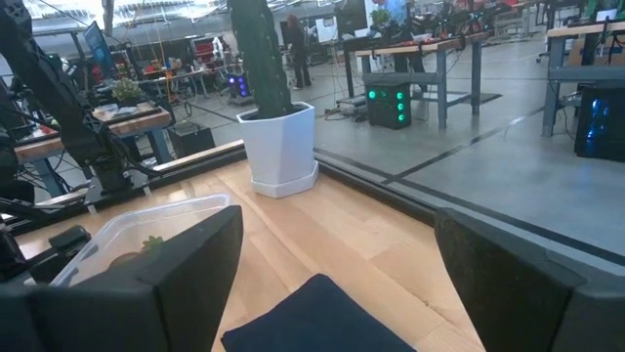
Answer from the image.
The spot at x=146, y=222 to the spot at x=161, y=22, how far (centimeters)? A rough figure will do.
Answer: 353
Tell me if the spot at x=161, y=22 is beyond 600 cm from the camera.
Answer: No
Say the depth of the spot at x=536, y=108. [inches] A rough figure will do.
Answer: 109
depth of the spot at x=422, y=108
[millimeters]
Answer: 3362
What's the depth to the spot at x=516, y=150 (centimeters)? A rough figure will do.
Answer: 219
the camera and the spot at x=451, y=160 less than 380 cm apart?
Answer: Yes
